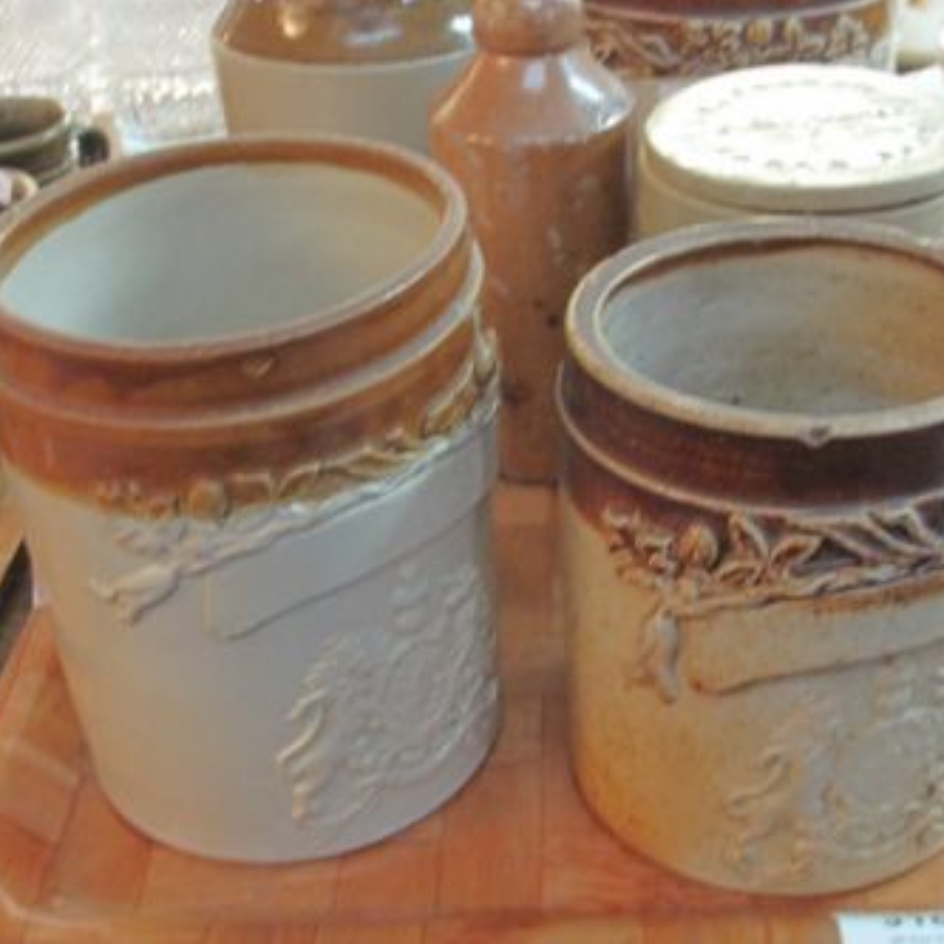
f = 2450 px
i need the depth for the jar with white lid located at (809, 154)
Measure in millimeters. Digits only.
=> 772
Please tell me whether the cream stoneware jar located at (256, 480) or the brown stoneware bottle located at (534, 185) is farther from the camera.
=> brown stoneware bottle
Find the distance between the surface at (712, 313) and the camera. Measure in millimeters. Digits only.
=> 737
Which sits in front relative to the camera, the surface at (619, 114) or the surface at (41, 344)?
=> surface at (41, 344)
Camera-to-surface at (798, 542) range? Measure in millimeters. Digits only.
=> 638
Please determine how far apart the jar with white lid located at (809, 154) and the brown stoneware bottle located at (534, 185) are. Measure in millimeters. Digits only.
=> 95
